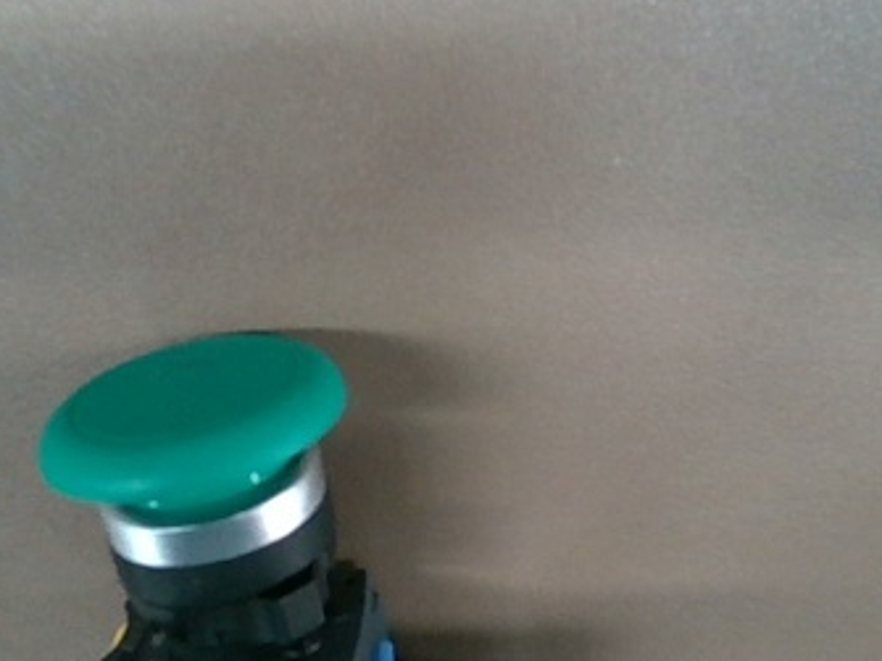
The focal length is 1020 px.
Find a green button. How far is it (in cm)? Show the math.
Location: (177, 435)
Edge pixels: (45, 481), (342, 382)
Span in the image = √((342 − 45)² + (481 − 382)²) = 313 px
True span ≈ 3.8 cm
Distance = focal length × true span / span in the image = 1020 × 3.8 / 313 = 12.4 cm
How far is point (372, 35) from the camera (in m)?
0.130
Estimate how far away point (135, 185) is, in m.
0.139
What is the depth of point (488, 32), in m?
0.129
